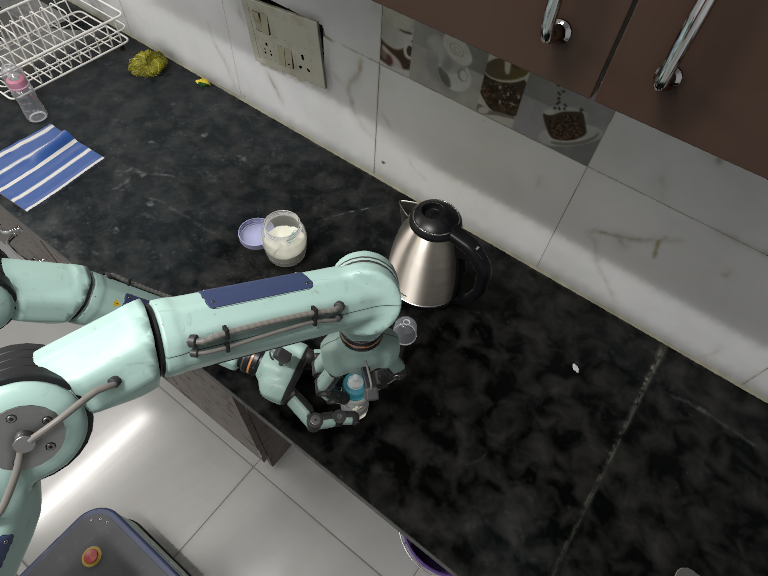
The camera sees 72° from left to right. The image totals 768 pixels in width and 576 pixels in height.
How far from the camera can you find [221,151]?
1.309 m

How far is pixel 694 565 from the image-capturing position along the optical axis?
2.768ft

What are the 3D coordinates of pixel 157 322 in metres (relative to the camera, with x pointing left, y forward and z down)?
(0.210, 0.488, 0.032)

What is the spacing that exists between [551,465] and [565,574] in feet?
0.553

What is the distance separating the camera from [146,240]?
3.752 ft

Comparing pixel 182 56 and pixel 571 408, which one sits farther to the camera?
pixel 182 56

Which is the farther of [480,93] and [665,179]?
[480,93]

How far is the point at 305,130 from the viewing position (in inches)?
52.81

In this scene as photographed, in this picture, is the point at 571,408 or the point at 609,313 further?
the point at 609,313

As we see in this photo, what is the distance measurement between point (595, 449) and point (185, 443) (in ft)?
4.403

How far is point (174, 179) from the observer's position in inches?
49.13

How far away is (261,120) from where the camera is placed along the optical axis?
138.1cm

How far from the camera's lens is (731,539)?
869 millimetres

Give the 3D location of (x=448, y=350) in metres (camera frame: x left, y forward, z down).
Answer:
(-0.127, 1.035, 0.123)

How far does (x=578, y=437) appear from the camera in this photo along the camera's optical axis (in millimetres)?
951

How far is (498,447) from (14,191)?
3.899ft

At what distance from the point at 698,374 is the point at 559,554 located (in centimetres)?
46.7

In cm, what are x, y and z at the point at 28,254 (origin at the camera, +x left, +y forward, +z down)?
(119.9, 177.2, -11.3)

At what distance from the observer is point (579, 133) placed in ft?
2.873

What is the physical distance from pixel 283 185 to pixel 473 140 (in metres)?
0.477

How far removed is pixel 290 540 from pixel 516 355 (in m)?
1.020

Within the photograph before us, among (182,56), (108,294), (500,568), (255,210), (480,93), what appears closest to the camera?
(108,294)

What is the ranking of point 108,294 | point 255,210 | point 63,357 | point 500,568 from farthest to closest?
point 255,210, point 500,568, point 108,294, point 63,357
